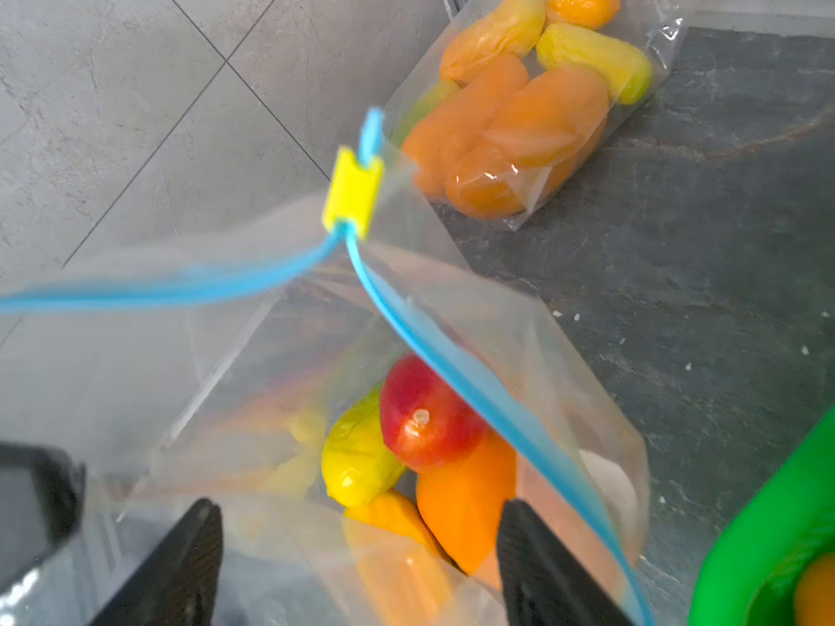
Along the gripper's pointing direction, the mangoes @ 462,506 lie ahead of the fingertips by 4.3 inches.
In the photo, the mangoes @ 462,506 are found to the right of the gripper.
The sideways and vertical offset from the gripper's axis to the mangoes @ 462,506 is 2.1 inches to the right and 5.6 inches down.
